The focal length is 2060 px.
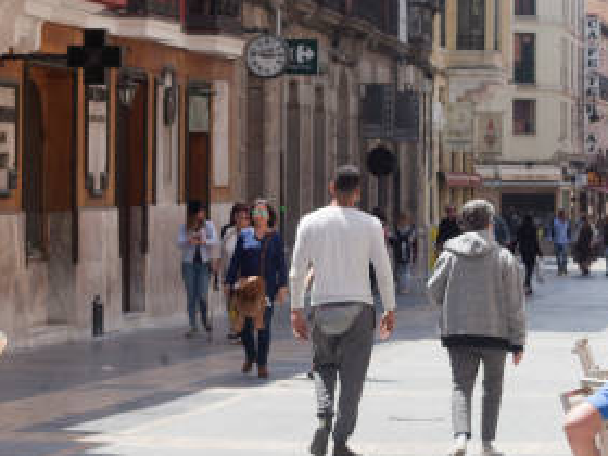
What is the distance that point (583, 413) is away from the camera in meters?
7.40

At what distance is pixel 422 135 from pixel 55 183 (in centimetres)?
2822

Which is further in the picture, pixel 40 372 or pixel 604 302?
pixel 604 302

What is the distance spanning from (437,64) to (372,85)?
43.1ft

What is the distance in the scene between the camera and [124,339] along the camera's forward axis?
25911 millimetres

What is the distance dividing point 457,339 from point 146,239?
51.4 ft

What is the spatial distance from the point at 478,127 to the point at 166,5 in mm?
35765

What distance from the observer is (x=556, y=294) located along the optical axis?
140 feet

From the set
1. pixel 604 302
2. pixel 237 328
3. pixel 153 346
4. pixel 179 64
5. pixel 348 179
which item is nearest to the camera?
pixel 348 179

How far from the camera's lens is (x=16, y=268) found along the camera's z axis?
2395 cm

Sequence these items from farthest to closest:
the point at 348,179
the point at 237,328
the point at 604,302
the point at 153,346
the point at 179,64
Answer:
the point at 604,302
the point at 179,64
the point at 153,346
the point at 237,328
the point at 348,179

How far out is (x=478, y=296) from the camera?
13.6 meters

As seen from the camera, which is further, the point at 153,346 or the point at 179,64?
the point at 179,64

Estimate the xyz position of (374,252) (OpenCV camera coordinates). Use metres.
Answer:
(0.46, 0.16, 13.53)

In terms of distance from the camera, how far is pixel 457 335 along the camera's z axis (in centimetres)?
1355

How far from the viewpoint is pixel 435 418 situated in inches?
648

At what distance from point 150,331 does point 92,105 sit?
3.23 m

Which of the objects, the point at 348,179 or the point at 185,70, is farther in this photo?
the point at 185,70

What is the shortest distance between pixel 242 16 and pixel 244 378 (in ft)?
46.9

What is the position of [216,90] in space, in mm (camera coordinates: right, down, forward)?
(-1367, -2146, 32175)

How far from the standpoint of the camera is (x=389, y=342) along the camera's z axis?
26.1 meters

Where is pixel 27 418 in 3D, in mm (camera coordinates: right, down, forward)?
(-2170, 1490, 16231)

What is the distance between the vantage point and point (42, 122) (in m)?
26.0
